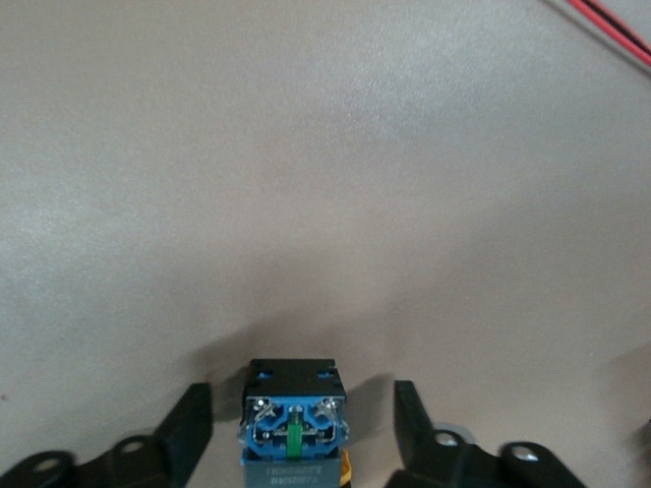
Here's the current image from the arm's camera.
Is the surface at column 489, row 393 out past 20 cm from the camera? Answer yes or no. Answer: No
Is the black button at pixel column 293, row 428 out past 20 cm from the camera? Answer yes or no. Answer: No
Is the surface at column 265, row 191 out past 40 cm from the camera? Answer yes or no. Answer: No
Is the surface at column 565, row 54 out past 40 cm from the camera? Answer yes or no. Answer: No
